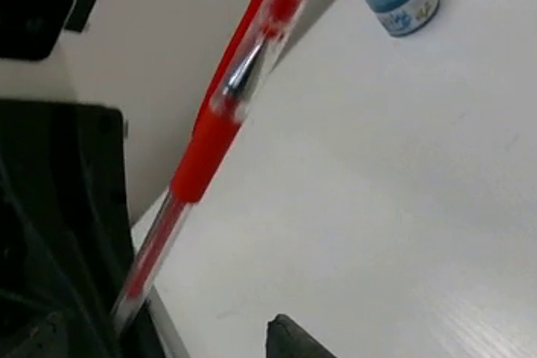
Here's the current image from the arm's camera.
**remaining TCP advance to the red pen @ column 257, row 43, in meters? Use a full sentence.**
Depth-wise, along the approach, the red pen @ column 257, row 43 lies in front of the fingers by 0.051 meters.

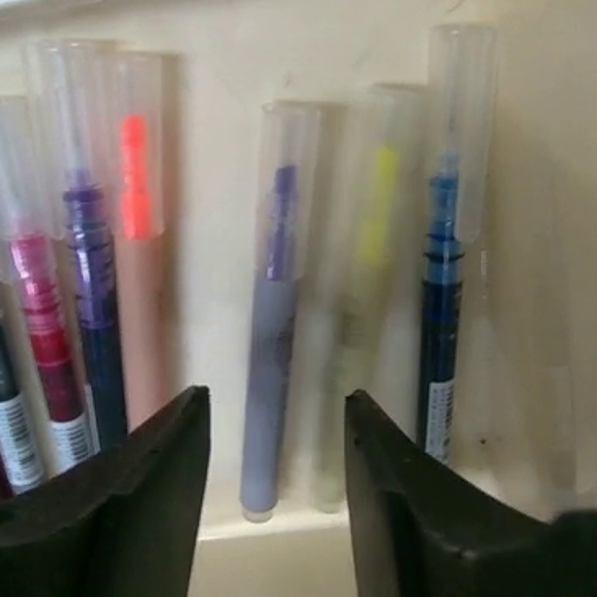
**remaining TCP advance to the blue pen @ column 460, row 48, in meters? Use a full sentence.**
Depth-wise, along the approach, the blue pen @ column 460, row 48 lies in front of the fingers by 0.045 meters.

